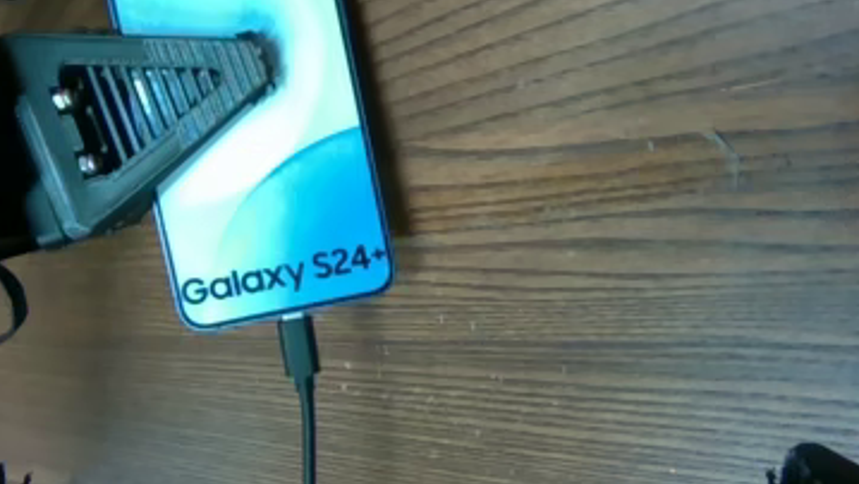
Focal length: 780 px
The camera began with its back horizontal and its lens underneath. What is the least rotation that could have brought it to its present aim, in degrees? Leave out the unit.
36
